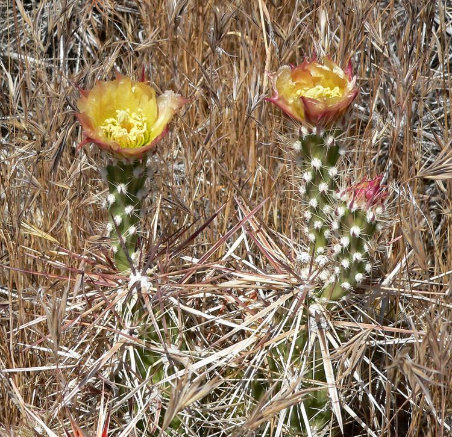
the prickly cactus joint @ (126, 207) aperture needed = 1.6 cm
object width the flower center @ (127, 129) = 2.1 cm
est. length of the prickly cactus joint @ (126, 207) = 4.8 cm
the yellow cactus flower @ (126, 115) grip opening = 4.9 cm
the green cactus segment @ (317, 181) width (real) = 1.5 cm
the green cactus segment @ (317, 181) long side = 5.6 cm
